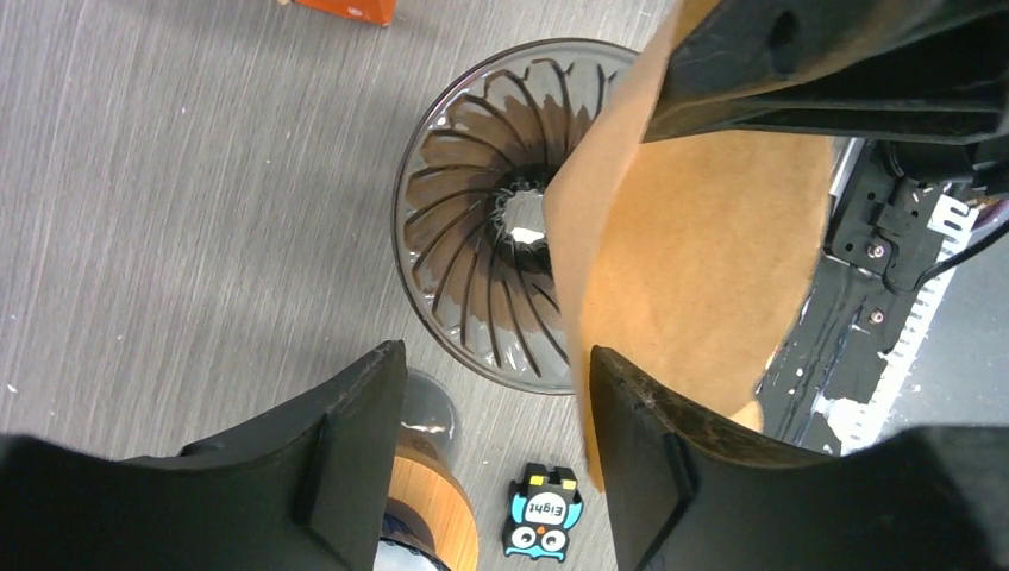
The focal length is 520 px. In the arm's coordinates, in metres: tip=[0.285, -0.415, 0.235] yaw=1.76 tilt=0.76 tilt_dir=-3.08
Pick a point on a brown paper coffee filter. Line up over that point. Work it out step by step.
Brown paper coffee filter: at (702, 238)
Going straight down, the gripper lands at: (488, 332)
Offset right in the image ~ 0.058 m
Offset up in the image ~ 0.033 m
Image right, in the arm's axes = (cos(yaw), sin(yaw)) = (cos(1.76), sin(1.76)) = (-0.188, 0.982)
Image up, in the arm's axes = (-sin(yaw), cos(yaw)) = (-0.982, -0.188)
Move = offset right * image right + offset up * image up = 0.058 * (-0.188, 0.982) + 0.033 * (-0.982, -0.188) = (-0.043, 0.051) m
Goal = tip + move = (0.285, -0.415) + (-0.043, 0.051) = (0.242, -0.364) m
Length of the move = sqrt((-0.043)**2 + 0.051**2) = 0.067 m
Lined up before moving (within 0.02 m)? 0.067 >= 0.02, so no
